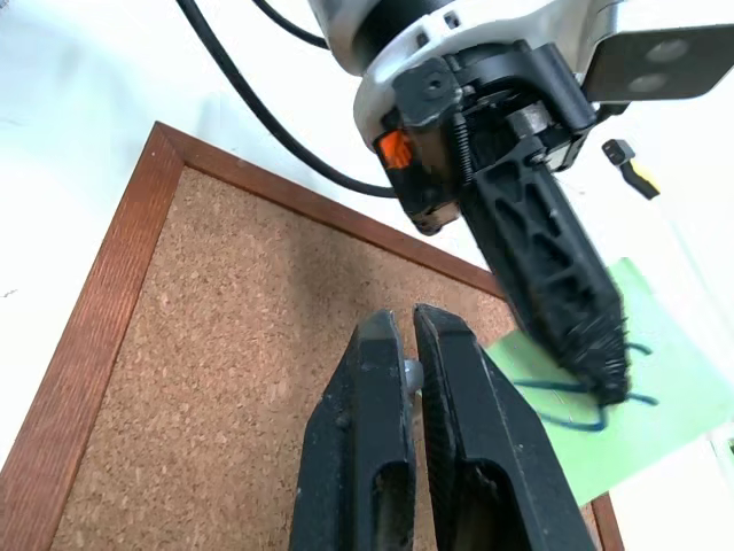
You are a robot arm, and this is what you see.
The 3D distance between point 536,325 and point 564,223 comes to 28 millimeters.
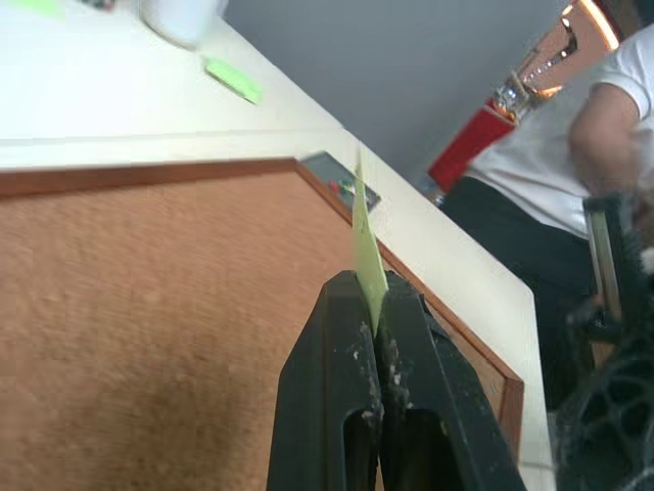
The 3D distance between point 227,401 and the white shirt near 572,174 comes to 894 millimeters.
